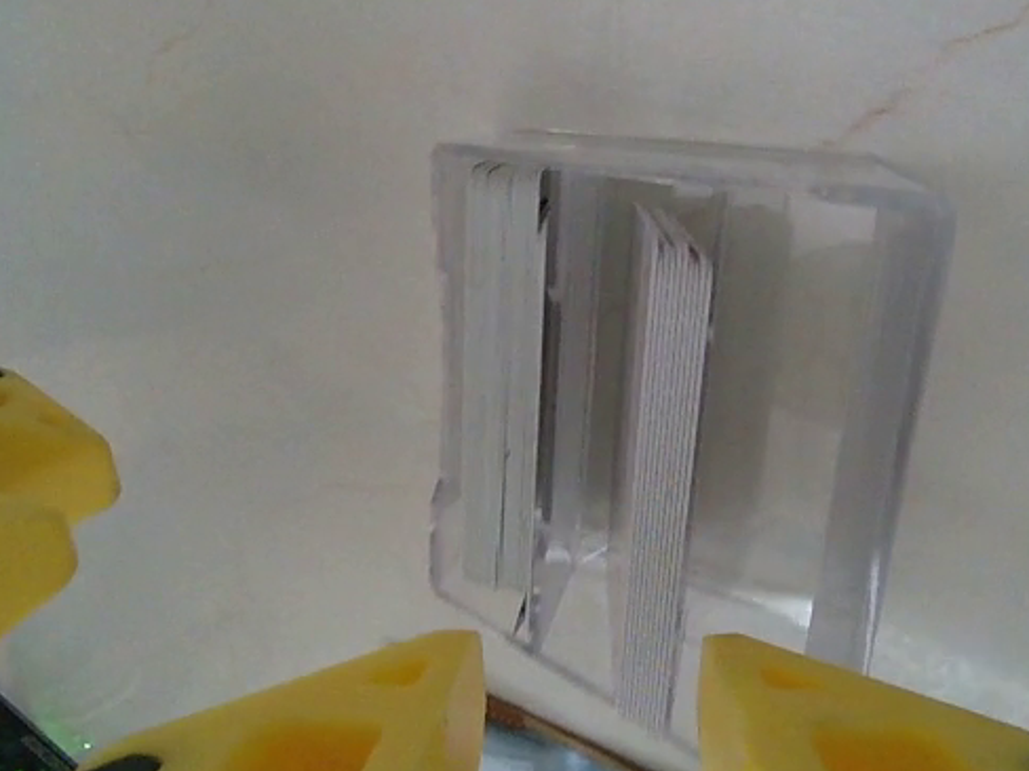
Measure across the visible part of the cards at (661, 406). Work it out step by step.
True span ≈ 9.1 cm
Opposite edges: (638, 719), (676, 217)
Span in the image = √((676 − 638)² + (719 − 217)²) = 503 px
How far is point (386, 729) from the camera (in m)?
0.07
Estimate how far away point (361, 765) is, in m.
0.07
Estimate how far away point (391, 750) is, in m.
0.07
